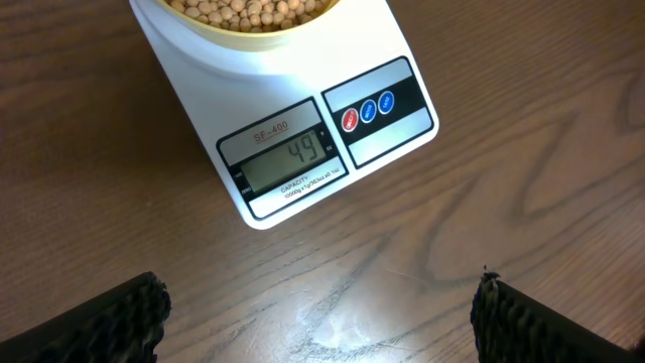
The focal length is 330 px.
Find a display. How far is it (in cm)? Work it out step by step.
Position in the image: (280, 162)
Endpoints: (248, 180), (319, 143)
Apparent size = √((319 − 248)² + (180 − 143)²) = 80 px
Real size ≈ 5.0 cm
Depth = focal length × real size ÷ apparent size = 330 × 5.0 ÷ 80 = 20.6 cm
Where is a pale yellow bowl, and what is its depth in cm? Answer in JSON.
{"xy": [247, 41], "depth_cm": 16.4}
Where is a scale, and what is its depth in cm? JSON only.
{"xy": [309, 110], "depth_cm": 20.7}
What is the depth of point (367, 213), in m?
0.234
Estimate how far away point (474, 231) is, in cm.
25.1
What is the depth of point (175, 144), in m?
0.209
